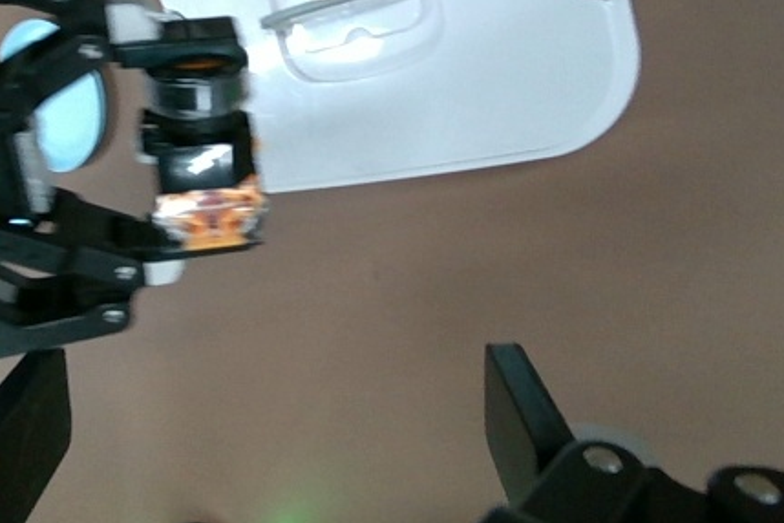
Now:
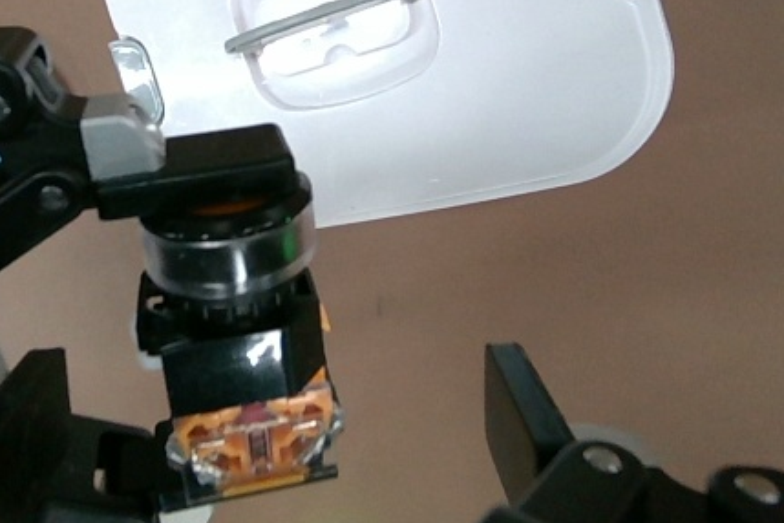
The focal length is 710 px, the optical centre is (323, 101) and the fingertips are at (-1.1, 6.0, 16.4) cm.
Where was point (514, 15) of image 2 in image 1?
[508, 10]
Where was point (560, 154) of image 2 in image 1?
[535, 132]
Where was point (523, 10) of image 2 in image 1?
[516, 6]
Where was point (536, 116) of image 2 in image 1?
[519, 97]
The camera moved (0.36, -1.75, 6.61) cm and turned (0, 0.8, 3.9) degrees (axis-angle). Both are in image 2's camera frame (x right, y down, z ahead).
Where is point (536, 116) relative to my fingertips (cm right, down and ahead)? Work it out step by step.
Same point in image 1: (519, 97)
Lens distortion: small
Corrected for the turn = (519, 97) rotated by (0, -0.8, -3.9) degrees = (508, 84)
Parallax in y = 84 − 116 = -32 px
Pixels from centre = 84 − 101 = -17 px
Depth = (focal length × move down − pixels from centre × move ahead) / parallax = (710 × (-1.75) − (-17) × 6.61) / (-32) = (-1242.5 − (-112.37)) / (-32) = -1130.13 / (-32) = 35.3 cm
Right of the camera = (x − centre x) × depth / focal length = (536 − 323) × 35.3 / 710 = 10.6 cm
Down from the camera = (y − centre y) × depth / focal length = (116 − 101) × 35.3 / 710 = 0.7 cm
Offset = (right, down, depth) − fingertips = (10.6, 0.7, 35.3) − (-1.1, 6.0, 16.4) = (11.7, -5.3, 18.9) cm
Between the fingers? no
